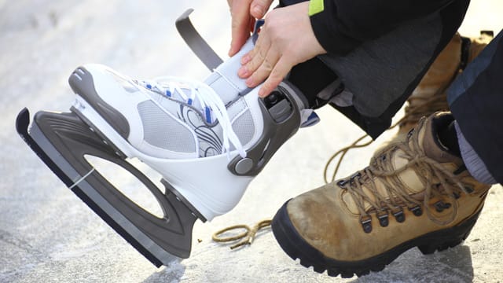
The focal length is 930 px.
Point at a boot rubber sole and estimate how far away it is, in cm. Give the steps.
Pixel: (367, 264)
Edge pixels: (282, 248), (468, 236)
Apparent span = sqrt((468 - 282)^2 + (248 - 236)^2) = 186 px
Physical span: about 24.8 cm
Depth = focal length * physical span / apparent span = 930 * 24.8 / 186 = 124.0 cm
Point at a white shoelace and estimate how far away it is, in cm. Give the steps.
Pixel: (205, 103)
Edge pixels: (162, 76), (245, 151)
Apparent span = sqrt((245 - 162)^2 + (151 - 76)^2) = 112 px
Physical span: about 15.4 cm
Depth = focal length * physical span / apparent span = 930 * 15.4 / 112 = 127.9 cm
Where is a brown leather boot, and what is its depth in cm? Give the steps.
Pixel: (385, 208)
Edge pixels: (283, 249), (468, 174)
Apparent span = sqrt((468 - 283)^2 + (249 - 174)^2) = 200 px
Physical span: about 26.7 cm
Depth = focal length * physical span / apparent span = 930 * 26.7 / 200 = 124.2 cm
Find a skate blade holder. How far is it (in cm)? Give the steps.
Pixel: (104, 195)
Edge pixels: (20, 112), (189, 253)
Apparent span = sqrt((189 - 20)^2 + (253 - 112)^2) = 220 px
Physical span: about 29.5 cm
Depth = focal length * physical span / apparent span = 930 * 29.5 / 220 = 124.7 cm
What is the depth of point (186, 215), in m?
1.298
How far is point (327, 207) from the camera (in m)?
1.250
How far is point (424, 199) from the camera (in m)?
1.235
